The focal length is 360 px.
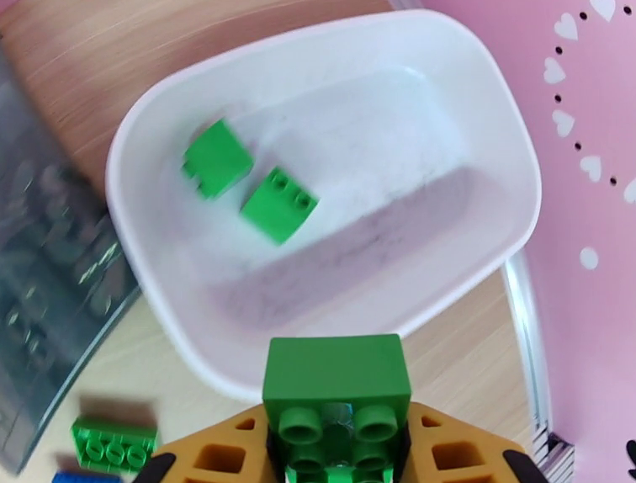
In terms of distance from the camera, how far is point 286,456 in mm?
75

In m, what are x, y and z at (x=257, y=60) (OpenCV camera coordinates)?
(-0.031, -0.092, 0.160)

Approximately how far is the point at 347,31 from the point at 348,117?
0.07 m

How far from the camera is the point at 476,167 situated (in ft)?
0.83

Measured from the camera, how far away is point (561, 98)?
0.23 meters

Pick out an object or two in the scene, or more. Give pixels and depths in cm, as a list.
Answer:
- green lego [336,385]: 7.0 cm
- white tray [382,125]: 23.9 cm

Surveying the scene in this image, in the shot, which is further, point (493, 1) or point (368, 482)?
point (493, 1)

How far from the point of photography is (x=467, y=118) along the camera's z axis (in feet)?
0.79

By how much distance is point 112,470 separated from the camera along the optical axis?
16.3 centimetres

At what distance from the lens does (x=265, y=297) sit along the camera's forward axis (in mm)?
216

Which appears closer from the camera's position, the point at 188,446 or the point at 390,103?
the point at 188,446

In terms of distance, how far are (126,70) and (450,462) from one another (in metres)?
0.26

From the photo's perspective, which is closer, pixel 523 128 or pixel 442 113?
pixel 523 128

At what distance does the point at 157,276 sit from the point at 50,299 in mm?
61

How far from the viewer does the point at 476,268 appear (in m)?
0.19

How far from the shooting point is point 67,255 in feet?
0.43

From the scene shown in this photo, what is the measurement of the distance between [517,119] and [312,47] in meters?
0.14

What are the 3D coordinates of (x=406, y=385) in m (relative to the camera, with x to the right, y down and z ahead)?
(0.018, 0.030, 0.068)
